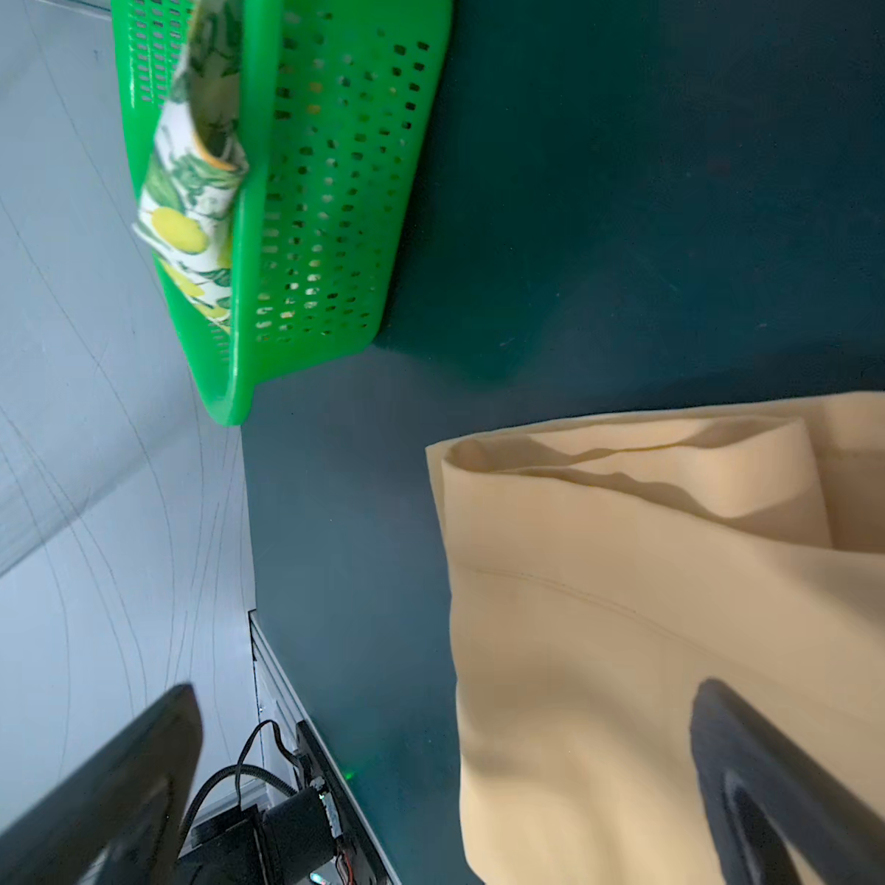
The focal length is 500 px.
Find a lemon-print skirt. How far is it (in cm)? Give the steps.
Location: (190, 190)
Edge pixels: (150, 157), (248, 168)
Apparent size = sqrt((248 - 150)^2 + (168 - 157)^2) = 99 px
True size ≈ 3.2 cm
Depth = focal length * true size / apparent size = 500 * 3.2 / 99 = 16.2 cm
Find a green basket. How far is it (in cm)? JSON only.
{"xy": [330, 190], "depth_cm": 22.0}
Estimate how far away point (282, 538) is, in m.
0.546
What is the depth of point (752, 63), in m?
0.131
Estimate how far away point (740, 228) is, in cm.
13.8
